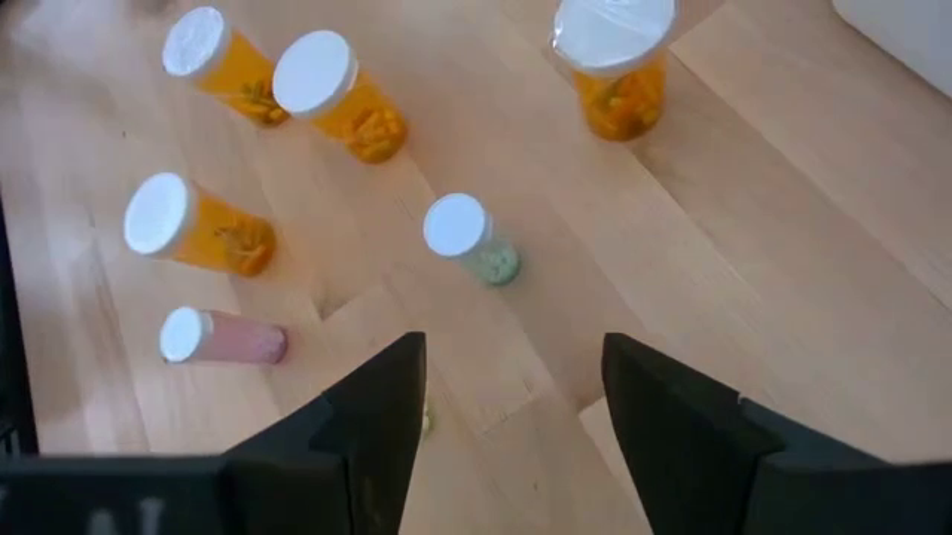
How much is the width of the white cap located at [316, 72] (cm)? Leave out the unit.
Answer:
4.4
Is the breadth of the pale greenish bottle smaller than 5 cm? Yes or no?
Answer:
yes
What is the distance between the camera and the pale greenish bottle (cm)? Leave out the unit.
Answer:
18.7
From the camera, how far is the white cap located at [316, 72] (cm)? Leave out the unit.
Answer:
23.0
